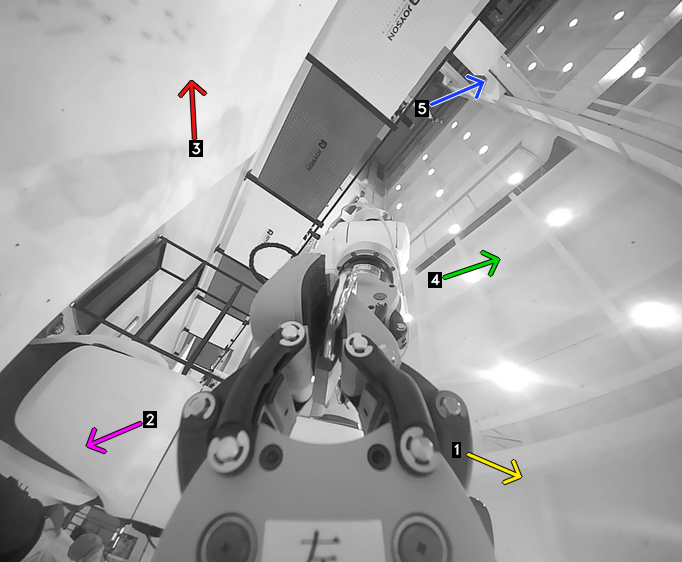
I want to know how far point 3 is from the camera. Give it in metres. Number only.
0.19
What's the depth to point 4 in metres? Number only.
8.38
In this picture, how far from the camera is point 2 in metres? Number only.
0.32
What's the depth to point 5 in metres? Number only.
9.84
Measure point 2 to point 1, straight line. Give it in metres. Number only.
9.50
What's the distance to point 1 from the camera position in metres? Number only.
6.38
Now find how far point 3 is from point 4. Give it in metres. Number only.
9.95
